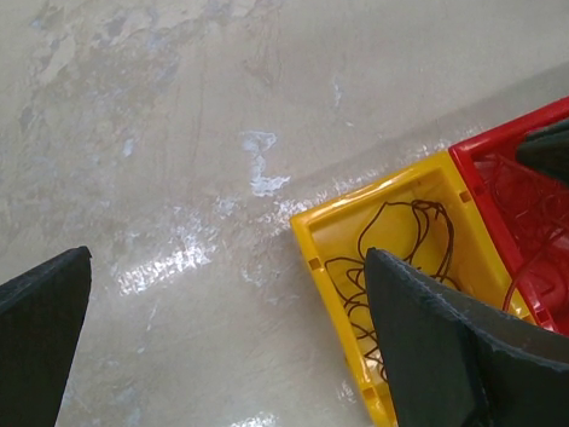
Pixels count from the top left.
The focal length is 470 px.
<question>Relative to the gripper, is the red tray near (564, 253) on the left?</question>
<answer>No.</answer>
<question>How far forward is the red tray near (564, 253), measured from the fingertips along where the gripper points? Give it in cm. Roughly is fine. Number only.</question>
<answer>13</answer>
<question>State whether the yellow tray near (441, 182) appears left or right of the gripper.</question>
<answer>right</answer>
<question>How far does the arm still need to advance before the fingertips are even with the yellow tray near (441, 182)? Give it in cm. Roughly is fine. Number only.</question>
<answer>13</answer>
